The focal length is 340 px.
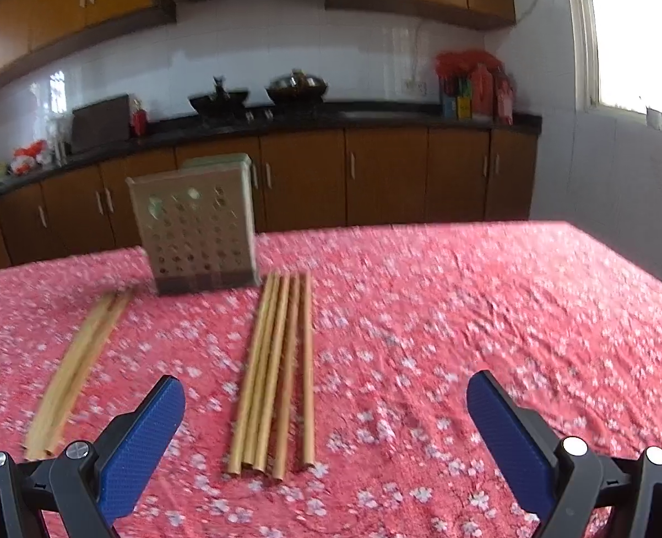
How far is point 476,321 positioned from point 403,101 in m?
1.970

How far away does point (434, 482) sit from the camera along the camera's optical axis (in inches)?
6.63

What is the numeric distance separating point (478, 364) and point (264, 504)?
0.198 meters

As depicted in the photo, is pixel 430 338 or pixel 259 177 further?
pixel 259 177

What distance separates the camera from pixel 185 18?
1.433 metres

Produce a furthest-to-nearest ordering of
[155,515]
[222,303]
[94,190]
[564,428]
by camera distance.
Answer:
[94,190] → [222,303] → [564,428] → [155,515]

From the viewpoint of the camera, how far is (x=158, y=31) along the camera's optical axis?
1.428 m

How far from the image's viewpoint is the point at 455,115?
5.969 ft

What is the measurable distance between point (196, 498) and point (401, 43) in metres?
2.278

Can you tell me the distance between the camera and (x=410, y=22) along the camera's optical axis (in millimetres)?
1693

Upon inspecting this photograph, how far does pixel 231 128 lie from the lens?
1332mm

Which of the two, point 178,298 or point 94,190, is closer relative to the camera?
point 178,298

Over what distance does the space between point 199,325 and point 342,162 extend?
1283 millimetres

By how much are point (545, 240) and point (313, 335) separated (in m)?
0.464

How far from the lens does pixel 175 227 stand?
13.16 inches

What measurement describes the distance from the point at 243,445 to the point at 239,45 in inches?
79.57

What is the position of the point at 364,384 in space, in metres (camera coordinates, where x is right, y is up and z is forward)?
(0.025, -0.087, 0.247)

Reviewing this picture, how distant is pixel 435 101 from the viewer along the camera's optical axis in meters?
1.947

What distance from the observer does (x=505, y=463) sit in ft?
0.237

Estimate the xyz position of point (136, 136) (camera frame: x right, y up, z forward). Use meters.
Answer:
(-1.106, 0.767, 1.607)

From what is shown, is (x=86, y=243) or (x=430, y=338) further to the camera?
(x=86, y=243)

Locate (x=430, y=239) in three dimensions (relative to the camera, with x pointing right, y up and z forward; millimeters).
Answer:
(153, 46, 509)

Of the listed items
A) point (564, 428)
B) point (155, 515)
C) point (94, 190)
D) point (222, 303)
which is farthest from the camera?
point (94, 190)
